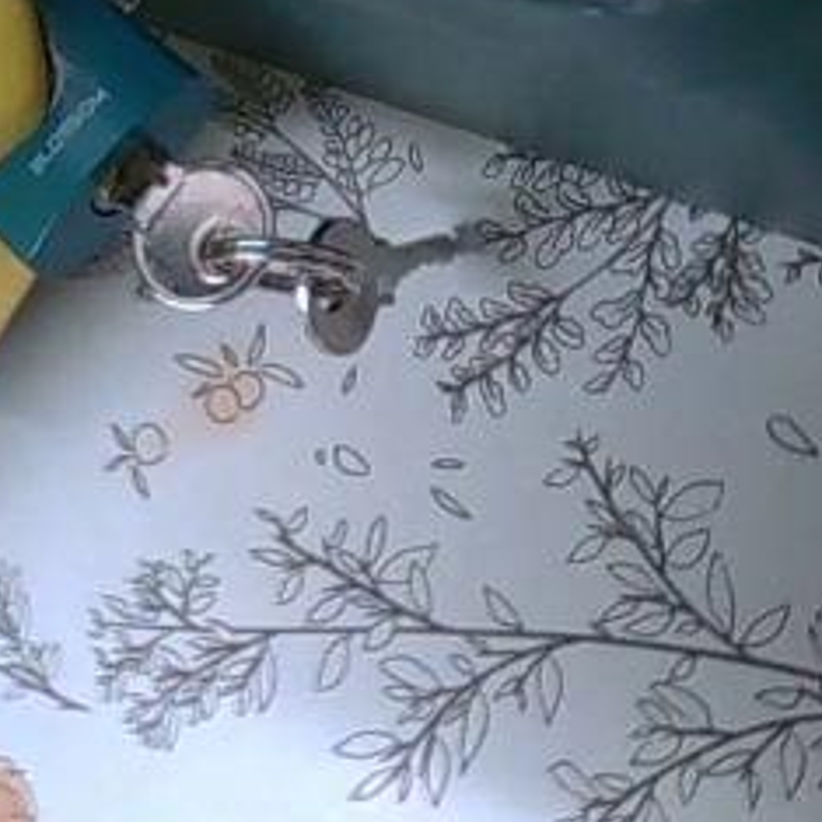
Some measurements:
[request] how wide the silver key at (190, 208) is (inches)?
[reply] 0.5
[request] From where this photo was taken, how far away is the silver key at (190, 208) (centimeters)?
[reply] 13.1
